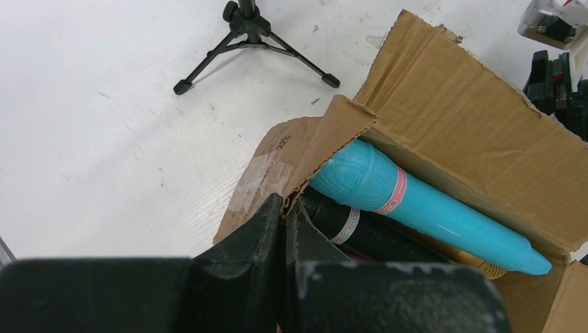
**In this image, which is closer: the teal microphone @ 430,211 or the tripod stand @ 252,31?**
The nearer one is the teal microphone.

